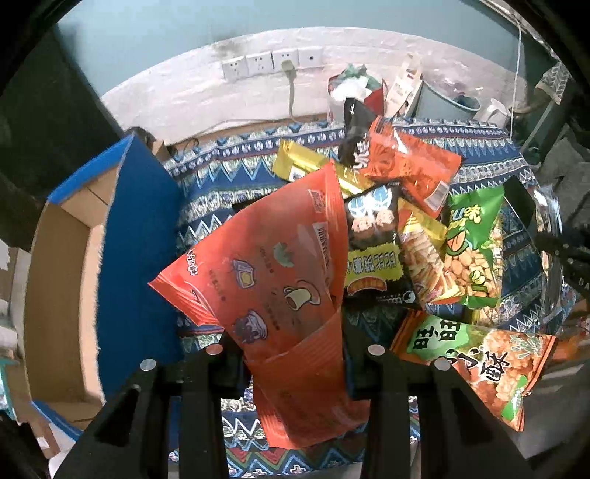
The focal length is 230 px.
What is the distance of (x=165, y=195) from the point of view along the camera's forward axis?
22.7cm

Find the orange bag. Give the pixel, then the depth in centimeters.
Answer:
(266, 265), 8.1 centimeters

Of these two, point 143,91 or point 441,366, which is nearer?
point 441,366

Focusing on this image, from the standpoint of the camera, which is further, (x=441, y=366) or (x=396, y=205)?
(x=396, y=205)

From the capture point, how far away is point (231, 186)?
0.25 m

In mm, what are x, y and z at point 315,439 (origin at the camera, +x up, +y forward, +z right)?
(-91, 78, 11)

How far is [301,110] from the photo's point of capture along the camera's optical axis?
30.52 inches

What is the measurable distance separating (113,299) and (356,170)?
9.99 inches

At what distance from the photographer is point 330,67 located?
596mm

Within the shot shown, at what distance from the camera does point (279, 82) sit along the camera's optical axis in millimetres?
645

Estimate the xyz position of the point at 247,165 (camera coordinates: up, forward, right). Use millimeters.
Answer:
(104, 269, -58)

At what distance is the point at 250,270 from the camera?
3.17 inches

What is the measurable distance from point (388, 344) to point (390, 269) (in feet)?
0.29

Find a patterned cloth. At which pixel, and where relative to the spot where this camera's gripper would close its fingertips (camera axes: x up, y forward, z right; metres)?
(229,184), offset (0.111, 0.124, -0.076)

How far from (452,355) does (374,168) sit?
0.616 ft

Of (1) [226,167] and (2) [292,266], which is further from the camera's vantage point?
(1) [226,167]

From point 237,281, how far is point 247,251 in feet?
0.04

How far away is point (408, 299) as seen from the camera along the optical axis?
154 millimetres

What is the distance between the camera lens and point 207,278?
0.264 feet
